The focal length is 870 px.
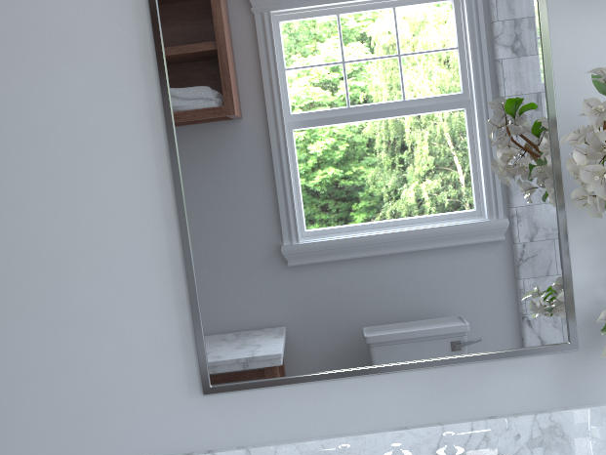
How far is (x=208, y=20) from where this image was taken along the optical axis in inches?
60.3

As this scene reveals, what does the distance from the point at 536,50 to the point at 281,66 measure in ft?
1.48

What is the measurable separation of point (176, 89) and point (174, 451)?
671mm

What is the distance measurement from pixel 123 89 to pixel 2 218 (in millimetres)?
325

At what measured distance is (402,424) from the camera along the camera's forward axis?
1.61 m

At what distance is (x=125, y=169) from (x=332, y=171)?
0.38 m

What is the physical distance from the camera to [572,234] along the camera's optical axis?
5.19 ft

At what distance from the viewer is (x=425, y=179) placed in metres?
1.55

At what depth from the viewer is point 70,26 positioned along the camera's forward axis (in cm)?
156

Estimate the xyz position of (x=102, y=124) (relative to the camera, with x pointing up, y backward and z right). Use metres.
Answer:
(0.19, -1.57, -0.36)

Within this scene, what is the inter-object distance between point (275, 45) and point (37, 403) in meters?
0.79

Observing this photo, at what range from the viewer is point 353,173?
1551 millimetres

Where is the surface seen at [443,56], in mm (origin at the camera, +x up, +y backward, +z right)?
(302, -1533, 248)

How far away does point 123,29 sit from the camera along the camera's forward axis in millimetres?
1560

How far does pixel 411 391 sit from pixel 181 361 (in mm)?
432

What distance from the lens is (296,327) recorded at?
62.0 inches

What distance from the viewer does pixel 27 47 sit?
1563 mm

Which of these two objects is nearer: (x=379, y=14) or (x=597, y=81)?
(x=597, y=81)

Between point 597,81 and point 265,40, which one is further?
point 265,40

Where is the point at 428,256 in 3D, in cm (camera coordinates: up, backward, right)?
(-5, -156, 23)

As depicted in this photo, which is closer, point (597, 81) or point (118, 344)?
point (597, 81)
